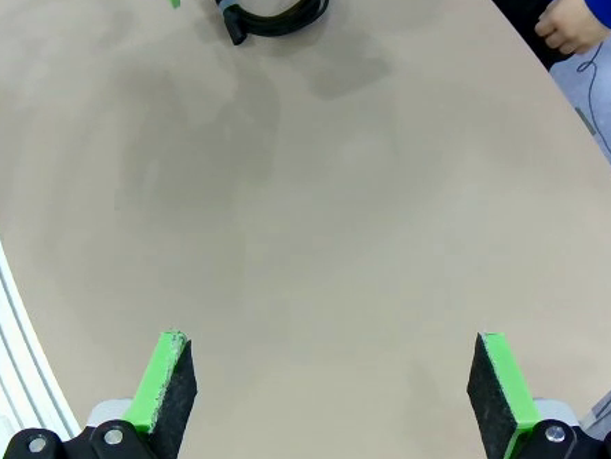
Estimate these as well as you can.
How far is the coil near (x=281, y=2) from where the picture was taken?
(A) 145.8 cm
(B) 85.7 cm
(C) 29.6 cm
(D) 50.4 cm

(D)

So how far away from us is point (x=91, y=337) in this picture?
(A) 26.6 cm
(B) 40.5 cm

(B)

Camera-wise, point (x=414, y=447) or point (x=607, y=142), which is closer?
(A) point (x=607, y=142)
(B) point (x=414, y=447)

(B)

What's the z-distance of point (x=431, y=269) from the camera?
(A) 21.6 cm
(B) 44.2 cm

(B)

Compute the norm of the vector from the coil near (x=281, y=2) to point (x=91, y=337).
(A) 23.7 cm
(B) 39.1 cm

(B)

